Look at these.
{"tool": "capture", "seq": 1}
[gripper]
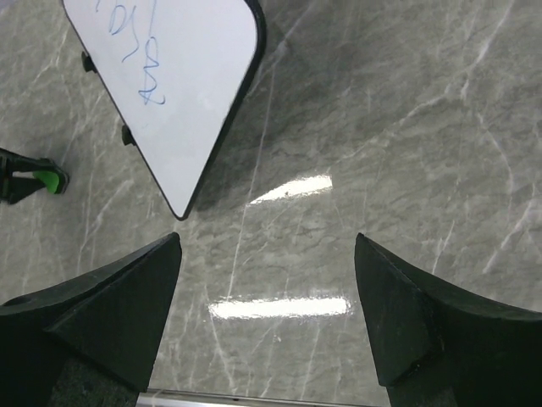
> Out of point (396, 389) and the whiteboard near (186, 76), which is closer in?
That would be point (396, 389).
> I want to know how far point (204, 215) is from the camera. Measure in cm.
Estimated at 45.6 cm.
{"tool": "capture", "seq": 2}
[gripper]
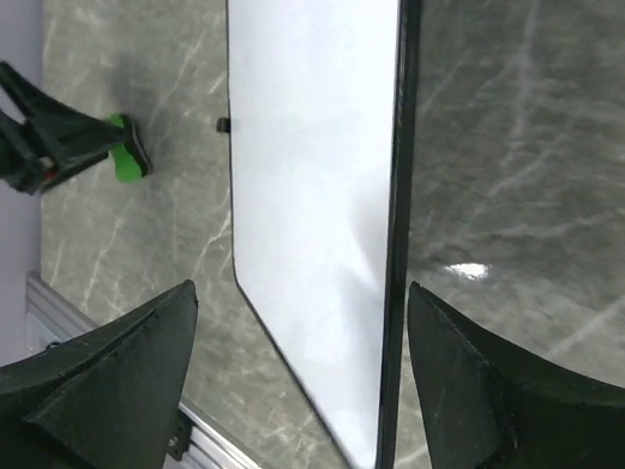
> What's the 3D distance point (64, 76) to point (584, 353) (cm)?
It comes to 63.9 cm.
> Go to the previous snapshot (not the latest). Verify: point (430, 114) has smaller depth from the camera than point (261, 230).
Yes
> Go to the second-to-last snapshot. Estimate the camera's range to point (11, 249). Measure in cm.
62.0 cm, roughly.
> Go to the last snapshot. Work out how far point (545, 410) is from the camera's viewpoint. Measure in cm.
6.0 cm from the camera.
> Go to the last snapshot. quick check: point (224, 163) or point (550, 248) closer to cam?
Pretty sure it's point (550, 248).
